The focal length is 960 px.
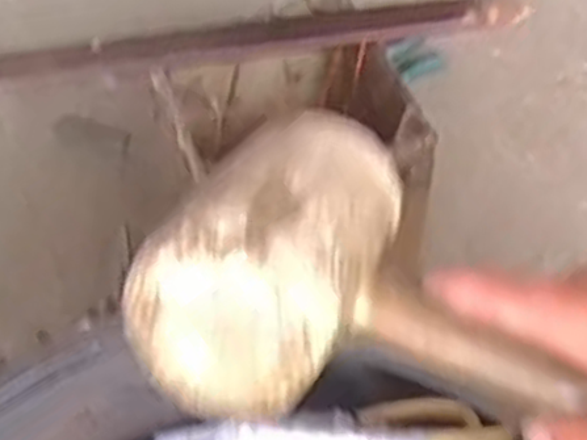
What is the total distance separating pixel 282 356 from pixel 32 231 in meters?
0.78

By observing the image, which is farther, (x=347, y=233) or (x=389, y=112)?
(x=389, y=112)

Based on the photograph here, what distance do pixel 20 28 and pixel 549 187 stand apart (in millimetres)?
639

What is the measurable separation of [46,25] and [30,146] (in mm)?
173

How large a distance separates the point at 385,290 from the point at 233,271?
64 millimetres

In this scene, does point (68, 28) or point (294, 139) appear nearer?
point (294, 139)

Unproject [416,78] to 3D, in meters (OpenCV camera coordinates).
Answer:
(0.138, -0.158, 1.088)

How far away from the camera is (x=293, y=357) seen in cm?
29.1

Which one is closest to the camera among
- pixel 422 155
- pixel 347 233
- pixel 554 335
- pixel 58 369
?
pixel 554 335

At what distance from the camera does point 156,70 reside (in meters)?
0.78

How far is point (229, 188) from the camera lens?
12.29 inches

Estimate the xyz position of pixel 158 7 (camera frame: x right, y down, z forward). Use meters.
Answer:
(-0.166, -0.261, 1.203)

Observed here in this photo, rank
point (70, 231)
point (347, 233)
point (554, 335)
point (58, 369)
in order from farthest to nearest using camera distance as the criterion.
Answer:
point (70, 231) > point (58, 369) > point (347, 233) > point (554, 335)

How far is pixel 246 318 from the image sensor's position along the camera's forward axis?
0.946 feet

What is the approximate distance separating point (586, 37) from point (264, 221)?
0.95 metres

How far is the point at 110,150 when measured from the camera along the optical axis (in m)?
1.05

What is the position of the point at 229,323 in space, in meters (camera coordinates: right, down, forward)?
(-0.020, 0.032, 0.292)

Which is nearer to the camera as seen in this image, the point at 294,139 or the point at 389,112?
the point at 294,139

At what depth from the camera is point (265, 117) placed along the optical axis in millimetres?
900

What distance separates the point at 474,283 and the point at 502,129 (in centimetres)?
78.7

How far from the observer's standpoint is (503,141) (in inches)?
41.77

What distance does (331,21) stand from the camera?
31.72 inches

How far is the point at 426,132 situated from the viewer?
74.3 cm
